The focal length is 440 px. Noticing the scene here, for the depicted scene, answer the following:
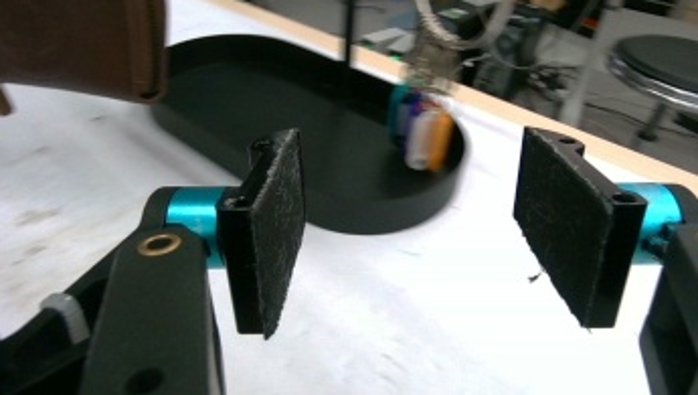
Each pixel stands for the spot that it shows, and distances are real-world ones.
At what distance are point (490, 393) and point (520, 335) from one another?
4.0 cm

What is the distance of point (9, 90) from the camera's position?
1.302 ft

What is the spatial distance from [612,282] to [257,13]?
636 mm

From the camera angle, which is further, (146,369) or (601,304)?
(601,304)

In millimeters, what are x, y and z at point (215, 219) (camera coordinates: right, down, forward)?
(-25, 4, 84)

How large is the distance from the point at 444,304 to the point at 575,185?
17.5cm

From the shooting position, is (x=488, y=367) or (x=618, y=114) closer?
(x=488, y=367)

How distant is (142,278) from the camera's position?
0.07m

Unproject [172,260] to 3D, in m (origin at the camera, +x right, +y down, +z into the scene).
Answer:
(-0.027, 0.010, 0.070)

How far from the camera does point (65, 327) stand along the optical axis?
7.0cm

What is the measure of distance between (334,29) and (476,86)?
3.024ft

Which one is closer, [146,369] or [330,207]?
[146,369]

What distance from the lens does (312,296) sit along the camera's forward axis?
0.25 metres

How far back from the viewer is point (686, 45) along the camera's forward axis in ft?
3.08

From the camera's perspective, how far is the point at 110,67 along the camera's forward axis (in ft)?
0.71

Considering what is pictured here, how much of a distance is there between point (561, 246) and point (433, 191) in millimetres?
187

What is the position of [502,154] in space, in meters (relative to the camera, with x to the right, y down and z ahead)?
(0.129, -0.036, 0.361)

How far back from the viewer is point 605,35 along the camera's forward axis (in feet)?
4.84

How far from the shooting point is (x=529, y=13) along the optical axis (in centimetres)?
163.3

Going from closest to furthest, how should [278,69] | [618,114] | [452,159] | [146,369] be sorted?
[146,369], [452,159], [278,69], [618,114]

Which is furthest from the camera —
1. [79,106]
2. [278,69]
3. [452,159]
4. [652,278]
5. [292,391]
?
[278,69]

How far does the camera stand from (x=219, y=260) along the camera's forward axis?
0.276 ft

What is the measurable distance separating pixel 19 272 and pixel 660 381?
0.29 m
